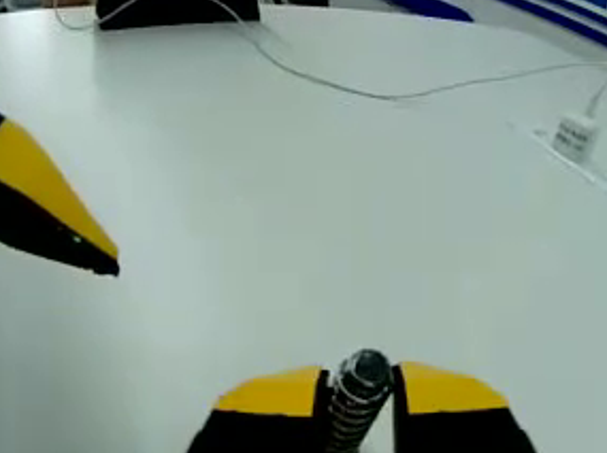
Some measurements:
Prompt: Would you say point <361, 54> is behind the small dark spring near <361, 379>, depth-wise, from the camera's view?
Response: yes

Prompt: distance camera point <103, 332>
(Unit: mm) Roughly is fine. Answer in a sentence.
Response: Looking through the camera, point <103, 332> is about 169 mm away.

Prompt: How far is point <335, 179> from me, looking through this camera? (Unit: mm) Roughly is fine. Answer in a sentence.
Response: From the viewpoint of this photo, point <335, 179> is 285 mm away.

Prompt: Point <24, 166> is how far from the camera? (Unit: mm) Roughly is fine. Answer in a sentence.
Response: Point <24, 166> is at a depth of 98 mm.

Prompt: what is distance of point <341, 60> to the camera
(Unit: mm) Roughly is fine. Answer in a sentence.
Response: The depth of point <341, 60> is 481 mm.

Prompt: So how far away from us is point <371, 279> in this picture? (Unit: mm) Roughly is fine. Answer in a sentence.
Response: The distance between the lens and point <371, 279> is 218 mm.

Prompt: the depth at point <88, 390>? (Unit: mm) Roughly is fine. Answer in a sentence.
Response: Looking through the camera, point <88, 390> is about 147 mm away.

